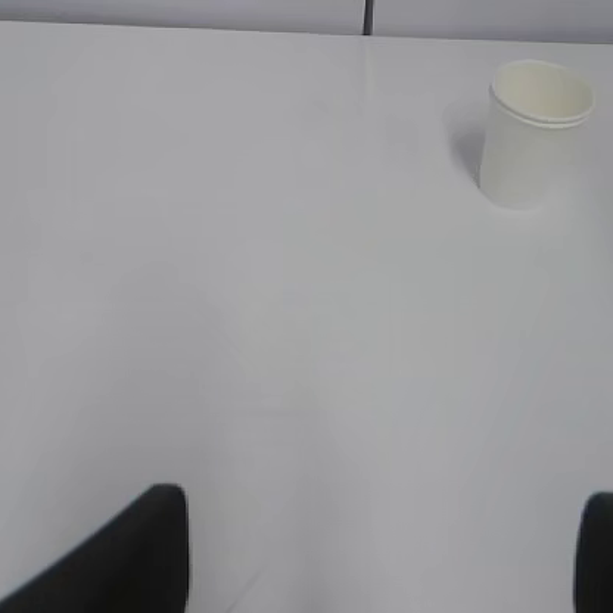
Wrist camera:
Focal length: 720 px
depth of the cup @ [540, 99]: 0.528 meters
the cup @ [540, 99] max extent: 0.101 meters
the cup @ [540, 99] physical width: 0.059 meters
